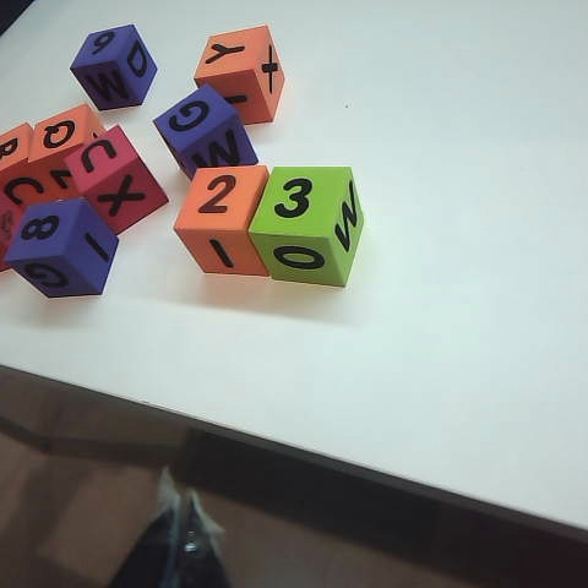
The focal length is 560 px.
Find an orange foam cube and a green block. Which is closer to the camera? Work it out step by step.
Orange foam cube: at (240, 66), depth ≈ 41.3 cm
Green block: at (308, 221), depth ≈ 31.0 cm
Depths: 31.0 < 41.3
Closer: green block
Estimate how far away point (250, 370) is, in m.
0.330
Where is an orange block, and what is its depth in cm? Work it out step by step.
Pixel: (223, 196)
Opposite edges: (221, 168), (221, 272)
Size in the image = 272 - 168 = 104 px
Real size ≈ 6.8 cm
Depth = focal length · real size / size in the image = 560 · 6.8 / 104 = 36.6 cm
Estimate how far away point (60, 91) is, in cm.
59.5
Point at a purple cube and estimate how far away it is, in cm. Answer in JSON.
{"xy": [63, 248], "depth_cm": 37.2}
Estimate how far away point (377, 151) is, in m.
0.387
